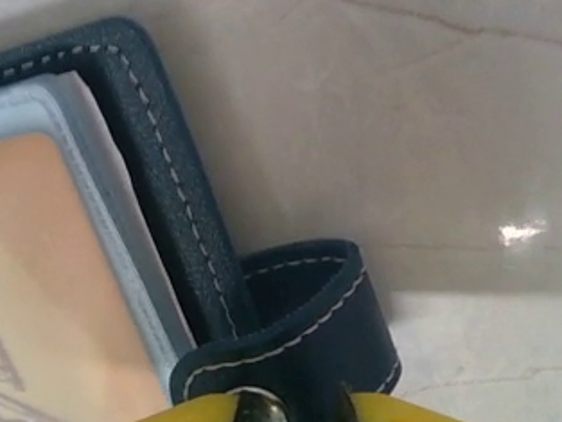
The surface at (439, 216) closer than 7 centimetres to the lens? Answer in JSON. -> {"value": false}
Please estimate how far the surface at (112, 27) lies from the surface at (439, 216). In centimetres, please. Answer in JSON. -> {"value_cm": 5.4}
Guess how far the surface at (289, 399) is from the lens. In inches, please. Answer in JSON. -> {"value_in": 3.8}
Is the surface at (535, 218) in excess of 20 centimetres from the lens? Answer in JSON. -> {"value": false}
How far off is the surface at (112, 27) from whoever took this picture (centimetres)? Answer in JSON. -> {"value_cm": 9.5}
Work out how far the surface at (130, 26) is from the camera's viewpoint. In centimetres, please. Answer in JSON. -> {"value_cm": 9.5}
